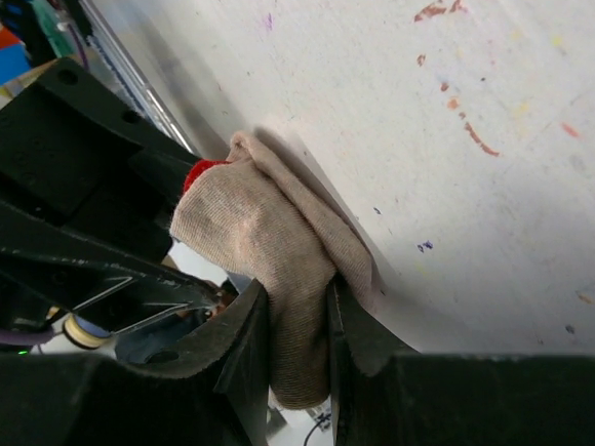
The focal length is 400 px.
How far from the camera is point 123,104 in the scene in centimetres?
19.8

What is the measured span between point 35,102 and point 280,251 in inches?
6.01

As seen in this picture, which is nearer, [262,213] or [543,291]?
[543,291]

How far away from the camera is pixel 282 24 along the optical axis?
0.087 m

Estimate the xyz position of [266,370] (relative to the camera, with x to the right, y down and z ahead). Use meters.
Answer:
(-0.007, 0.034, 0.092)

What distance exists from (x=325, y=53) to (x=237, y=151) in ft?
0.228

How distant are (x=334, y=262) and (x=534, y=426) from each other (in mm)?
95

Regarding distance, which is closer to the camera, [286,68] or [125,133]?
[286,68]

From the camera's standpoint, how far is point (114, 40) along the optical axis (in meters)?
0.290

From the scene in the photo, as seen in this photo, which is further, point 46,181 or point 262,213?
point 46,181

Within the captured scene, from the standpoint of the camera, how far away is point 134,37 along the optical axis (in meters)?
0.230

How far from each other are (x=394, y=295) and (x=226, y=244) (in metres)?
0.055

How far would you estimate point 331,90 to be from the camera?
0.086 m

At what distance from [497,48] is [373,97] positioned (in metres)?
0.029

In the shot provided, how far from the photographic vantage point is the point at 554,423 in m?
0.029

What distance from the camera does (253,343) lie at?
0.083 metres

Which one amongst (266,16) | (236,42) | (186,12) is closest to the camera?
(266,16)

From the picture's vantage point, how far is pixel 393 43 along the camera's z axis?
0.204 ft

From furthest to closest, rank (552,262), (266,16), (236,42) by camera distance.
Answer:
1. (236,42)
2. (266,16)
3. (552,262)

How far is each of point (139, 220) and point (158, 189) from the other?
0.021 m

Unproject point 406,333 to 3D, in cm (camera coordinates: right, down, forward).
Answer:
(3.6, 3.7, 13.2)

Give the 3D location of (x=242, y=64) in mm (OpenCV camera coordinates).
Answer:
(-16, -47, 120)

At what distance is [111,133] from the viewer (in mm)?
192
